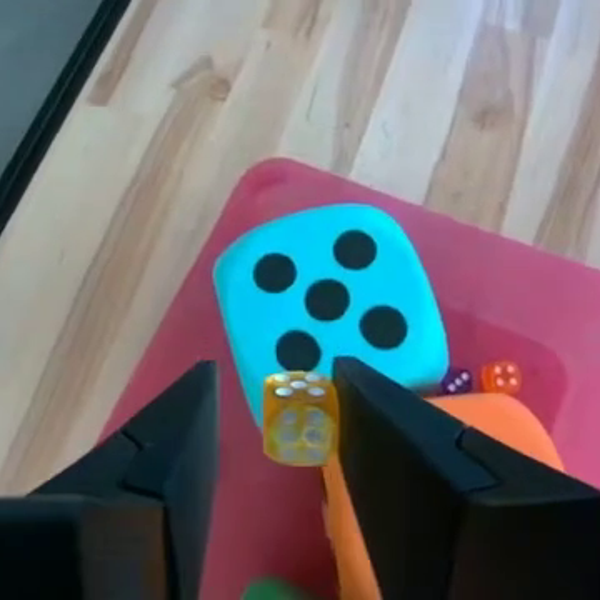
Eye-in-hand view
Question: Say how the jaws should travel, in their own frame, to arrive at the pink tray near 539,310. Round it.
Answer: It's 0.15m to the right, 0.05m down and 0.16m forward.

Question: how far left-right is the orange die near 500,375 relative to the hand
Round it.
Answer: About 0.12m to the right, I think.

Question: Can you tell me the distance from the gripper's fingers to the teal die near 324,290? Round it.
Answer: Around 0.10m to the teal die near 324,290.

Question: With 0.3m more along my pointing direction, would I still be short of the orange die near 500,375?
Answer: no

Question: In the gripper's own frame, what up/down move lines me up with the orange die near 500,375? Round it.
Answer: Move 0.07m down.

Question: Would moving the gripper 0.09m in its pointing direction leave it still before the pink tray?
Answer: yes

